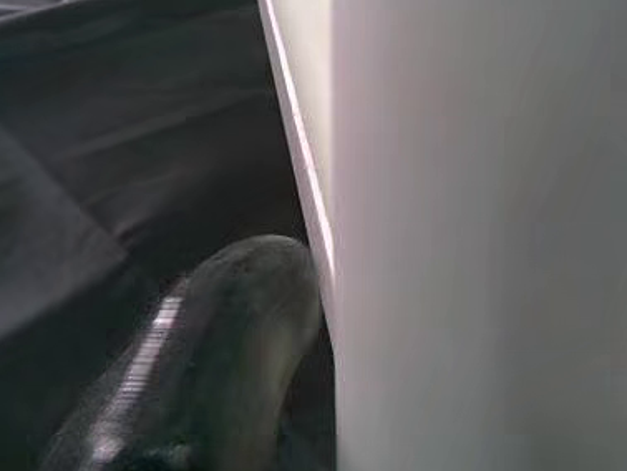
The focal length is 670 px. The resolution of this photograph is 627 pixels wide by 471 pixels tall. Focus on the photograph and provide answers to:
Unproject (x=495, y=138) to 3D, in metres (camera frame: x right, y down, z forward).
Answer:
(0.012, -0.007, 0.044)

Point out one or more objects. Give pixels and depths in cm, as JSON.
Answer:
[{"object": "leg", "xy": [614, 214], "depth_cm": 4.4}]

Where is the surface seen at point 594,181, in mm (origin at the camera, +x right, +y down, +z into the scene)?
(19, -4, 43)

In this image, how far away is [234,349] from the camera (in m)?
0.069

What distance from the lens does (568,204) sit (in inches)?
1.75

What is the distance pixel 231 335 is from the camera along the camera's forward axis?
70 millimetres

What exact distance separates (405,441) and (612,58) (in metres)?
0.037

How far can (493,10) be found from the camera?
0.129 ft

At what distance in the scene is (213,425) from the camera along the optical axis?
0.063 metres

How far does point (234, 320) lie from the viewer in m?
0.072

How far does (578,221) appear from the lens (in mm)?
45

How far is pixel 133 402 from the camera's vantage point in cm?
6.3
